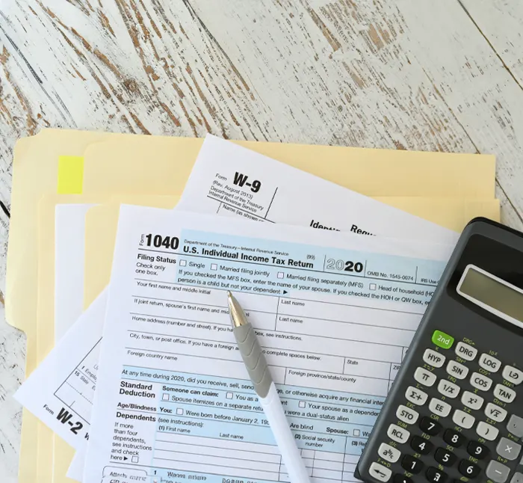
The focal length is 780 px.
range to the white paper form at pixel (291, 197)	38.2cm
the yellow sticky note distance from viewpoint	39.0cm
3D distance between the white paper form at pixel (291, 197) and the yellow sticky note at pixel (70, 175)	11.1cm
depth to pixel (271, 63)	38.6cm
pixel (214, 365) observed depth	37.5cm
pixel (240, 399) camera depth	37.5cm
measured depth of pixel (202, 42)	38.8cm
